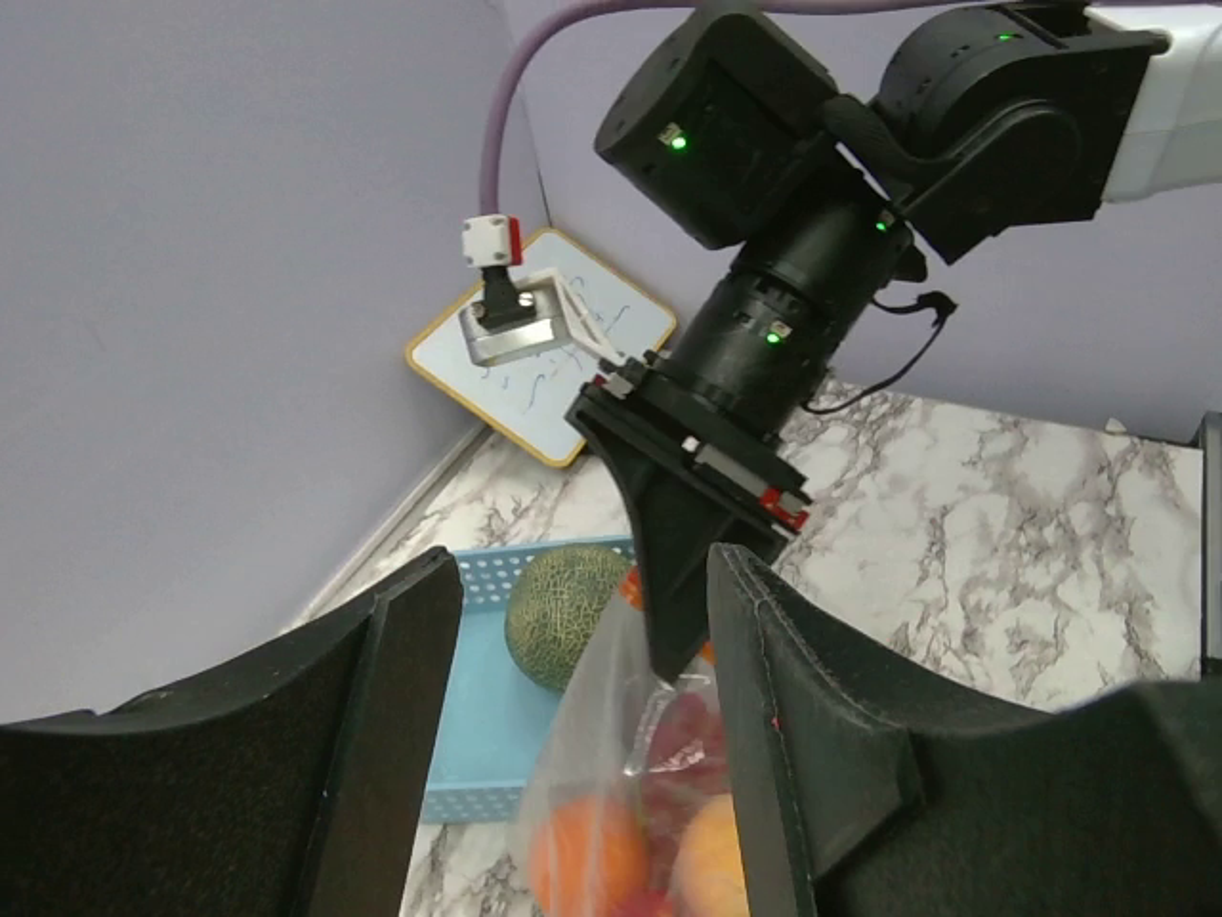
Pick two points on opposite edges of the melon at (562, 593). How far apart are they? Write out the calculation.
True span ≈ 10.8 cm
Edges: (521, 669), (590, 543)
Apparent span = √((590 - 521)² + (669 - 543)²) = 144 px
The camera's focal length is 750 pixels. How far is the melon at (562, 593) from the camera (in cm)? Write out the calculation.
Distance = focal length · true span / apparent span = 750 · 10.8 / 144 = 56.3 cm
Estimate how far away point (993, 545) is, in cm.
67.1
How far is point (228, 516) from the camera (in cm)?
65.4
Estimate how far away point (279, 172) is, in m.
0.622
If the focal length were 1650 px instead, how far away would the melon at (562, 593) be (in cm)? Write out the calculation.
Distance = focal length · true span / apparent span = 1650 · 10.8 / 144 = 123.8 cm
